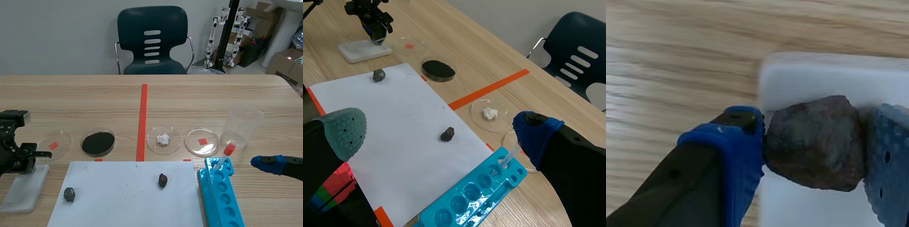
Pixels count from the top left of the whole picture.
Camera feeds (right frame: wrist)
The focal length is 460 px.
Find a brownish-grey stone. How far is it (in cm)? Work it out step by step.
Pixel: (818, 135)
Endpoints: (764, 143), (863, 143)
Size in pixels = 863 - 764 = 99 px
Actual size ≈ 2.7 cm
Depth = focal length × actual size / size in pixels = 460 × 2.7 / 99 = 12.5 cm
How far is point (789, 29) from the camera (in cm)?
11.7
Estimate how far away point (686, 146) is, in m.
0.11
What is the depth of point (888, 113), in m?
0.11
